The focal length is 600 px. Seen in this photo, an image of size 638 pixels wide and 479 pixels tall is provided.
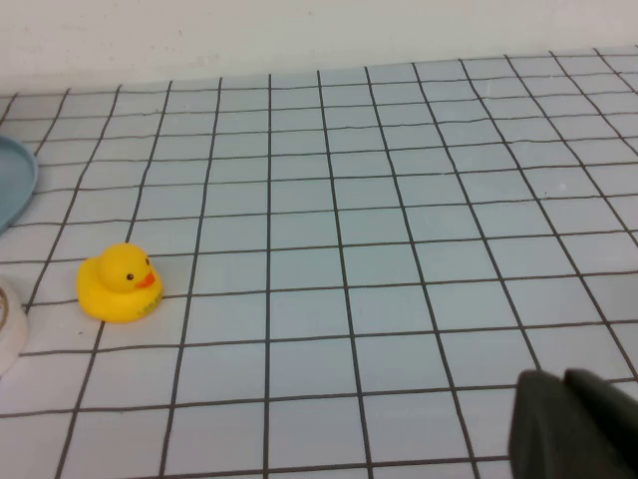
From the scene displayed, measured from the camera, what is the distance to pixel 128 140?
0.430 metres

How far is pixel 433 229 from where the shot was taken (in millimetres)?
355

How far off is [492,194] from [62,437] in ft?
0.906

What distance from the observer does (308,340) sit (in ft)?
0.960

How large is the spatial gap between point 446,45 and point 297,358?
34.0cm

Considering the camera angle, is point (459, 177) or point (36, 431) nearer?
point (36, 431)

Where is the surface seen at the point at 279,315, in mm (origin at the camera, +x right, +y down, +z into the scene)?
(-16, 35, 305)

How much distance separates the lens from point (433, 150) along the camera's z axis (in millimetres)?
418

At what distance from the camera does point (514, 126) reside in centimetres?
44.1

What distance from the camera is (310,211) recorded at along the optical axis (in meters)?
0.369

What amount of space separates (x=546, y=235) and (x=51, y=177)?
1.023ft

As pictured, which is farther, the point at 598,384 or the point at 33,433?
the point at 33,433

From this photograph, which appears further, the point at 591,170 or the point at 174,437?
the point at 591,170

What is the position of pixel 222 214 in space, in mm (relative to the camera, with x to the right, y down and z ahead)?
(-54, -20, 367)

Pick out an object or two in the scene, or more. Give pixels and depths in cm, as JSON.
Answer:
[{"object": "yellow rubber duck", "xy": [118, 284], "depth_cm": 29.1}]

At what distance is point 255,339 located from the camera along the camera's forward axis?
0.293 meters

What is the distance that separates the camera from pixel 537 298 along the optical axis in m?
0.314

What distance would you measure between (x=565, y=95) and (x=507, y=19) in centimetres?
8.5
